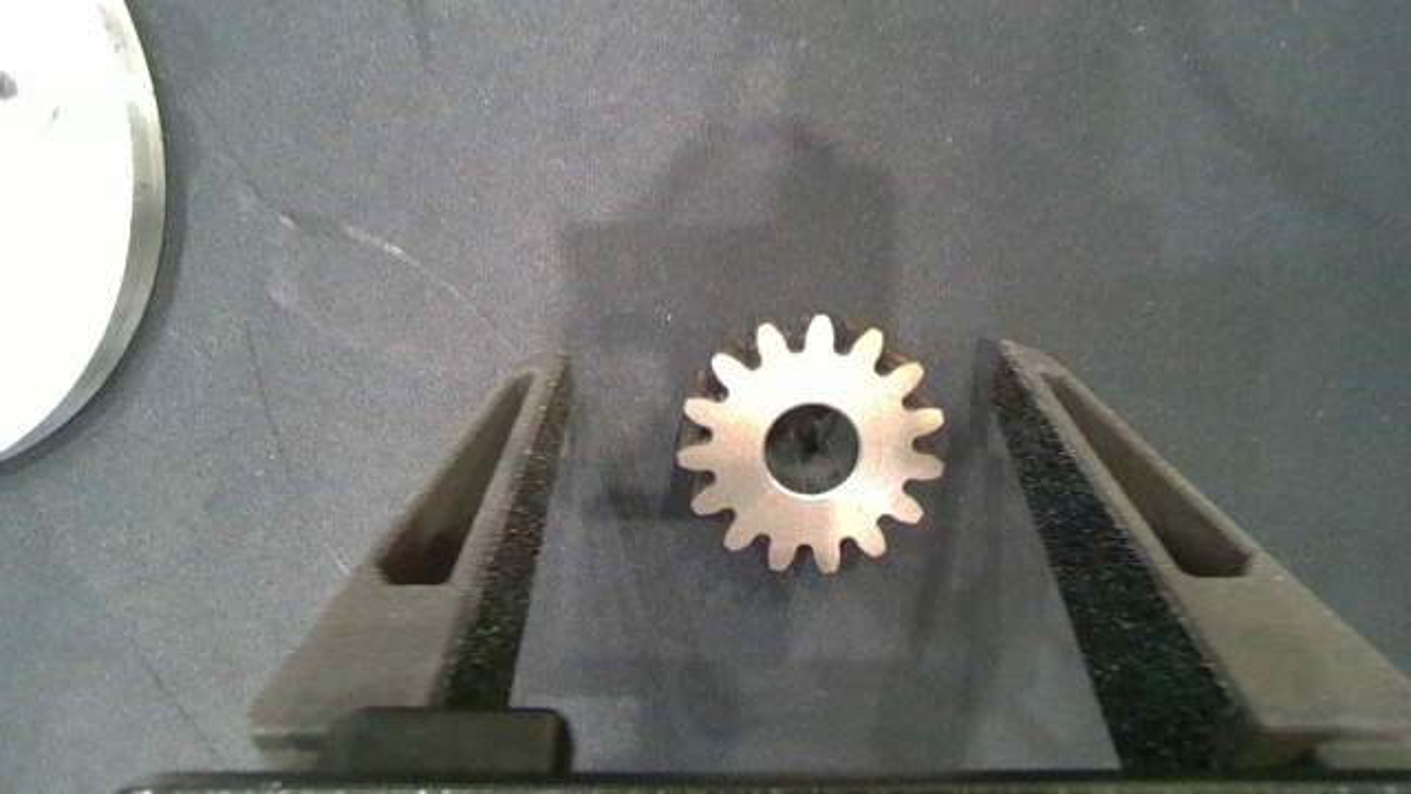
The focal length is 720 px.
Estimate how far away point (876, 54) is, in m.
0.124
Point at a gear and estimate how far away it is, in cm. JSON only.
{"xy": [810, 455], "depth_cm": 12.6}
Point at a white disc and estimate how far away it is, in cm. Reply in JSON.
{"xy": [80, 129], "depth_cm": 12.3}
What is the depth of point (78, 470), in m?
0.144
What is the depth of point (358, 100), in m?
0.128
